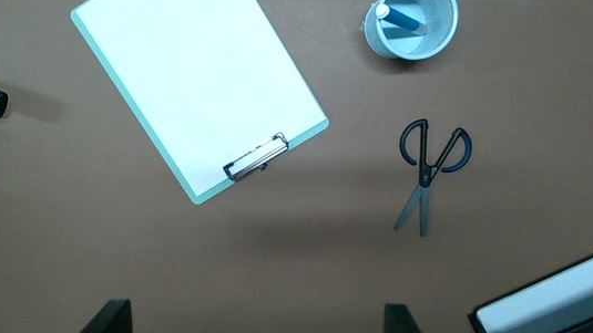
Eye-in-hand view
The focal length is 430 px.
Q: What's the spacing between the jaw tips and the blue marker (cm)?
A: 37.2 cm.
